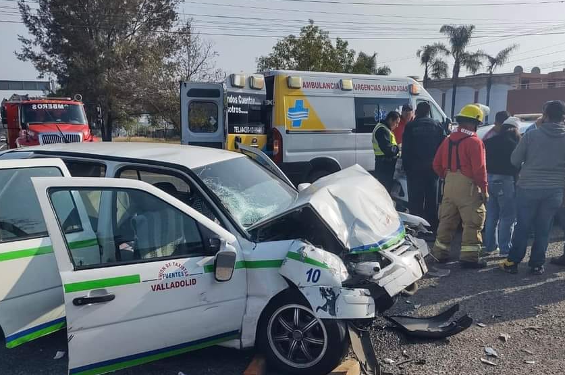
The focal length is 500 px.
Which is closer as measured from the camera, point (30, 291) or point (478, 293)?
point (30, 291)

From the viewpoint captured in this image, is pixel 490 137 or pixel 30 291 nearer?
pixel 30 291

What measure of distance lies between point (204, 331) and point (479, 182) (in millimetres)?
3919

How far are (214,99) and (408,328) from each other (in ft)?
21.5

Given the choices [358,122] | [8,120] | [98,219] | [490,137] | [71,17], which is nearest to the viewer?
[98,219]

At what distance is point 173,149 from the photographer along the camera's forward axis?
4557mm

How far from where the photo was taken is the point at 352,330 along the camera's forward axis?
352 centimetres

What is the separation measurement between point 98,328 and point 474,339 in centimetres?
301

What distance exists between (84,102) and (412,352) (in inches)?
1167

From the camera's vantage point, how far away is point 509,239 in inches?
267

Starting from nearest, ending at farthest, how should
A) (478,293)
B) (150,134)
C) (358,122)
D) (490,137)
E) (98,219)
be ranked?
(98,219) → (478,293) → (490,137) → (358,122) → (150,134)

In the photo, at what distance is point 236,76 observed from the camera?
30.2 feet

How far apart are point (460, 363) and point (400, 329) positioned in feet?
1.87

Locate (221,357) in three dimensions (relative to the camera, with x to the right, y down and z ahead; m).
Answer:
(-0.48, 1.34, 3.94)

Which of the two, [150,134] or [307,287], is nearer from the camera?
[307,287]

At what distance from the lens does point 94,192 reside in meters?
3.51

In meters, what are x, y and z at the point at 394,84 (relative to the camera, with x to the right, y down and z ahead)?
(2.34, -2.15, 10.53)

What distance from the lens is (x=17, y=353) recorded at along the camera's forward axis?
404cm

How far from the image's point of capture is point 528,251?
7.04 m

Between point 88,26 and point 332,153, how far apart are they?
979 inches

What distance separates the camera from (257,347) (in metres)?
3.69

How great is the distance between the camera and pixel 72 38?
1173 inches

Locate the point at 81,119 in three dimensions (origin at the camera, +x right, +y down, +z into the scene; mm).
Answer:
(-6824, -2307, 17146)
